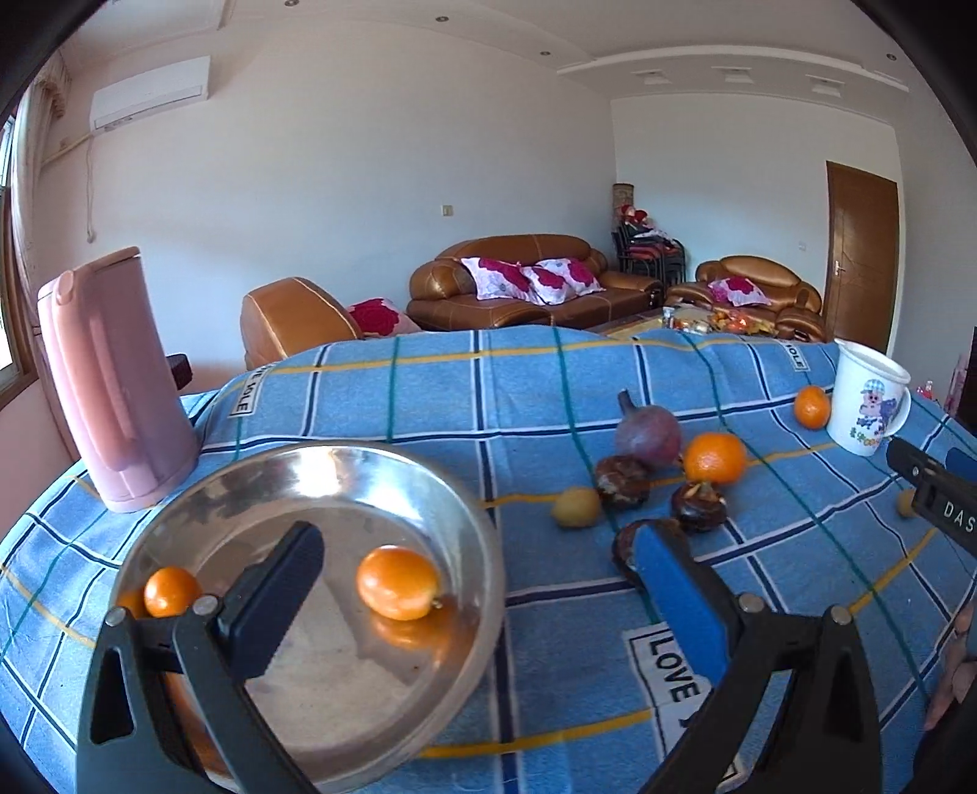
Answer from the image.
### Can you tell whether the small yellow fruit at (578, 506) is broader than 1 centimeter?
yes

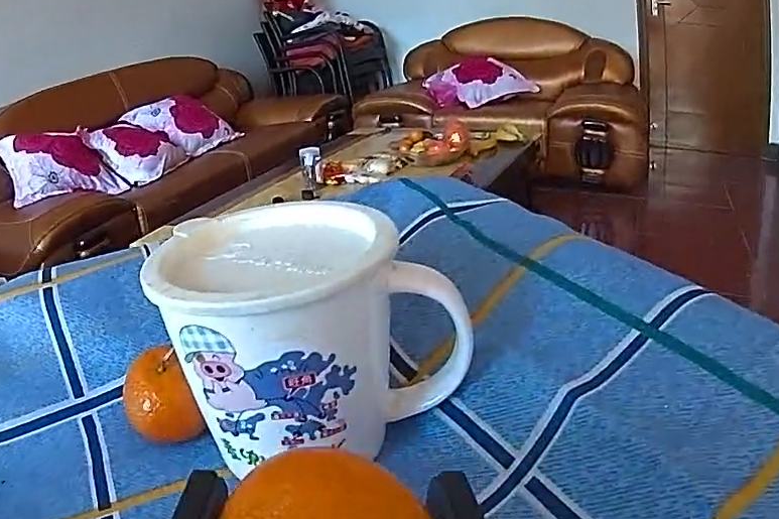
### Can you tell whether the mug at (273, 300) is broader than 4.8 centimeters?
yes

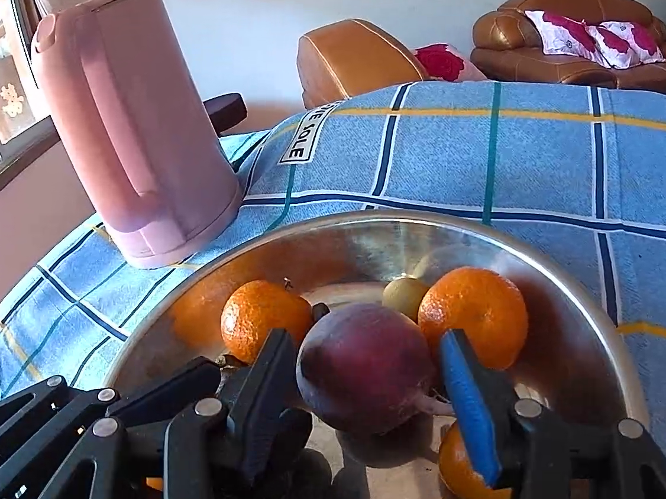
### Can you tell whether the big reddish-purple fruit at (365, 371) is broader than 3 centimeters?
yes

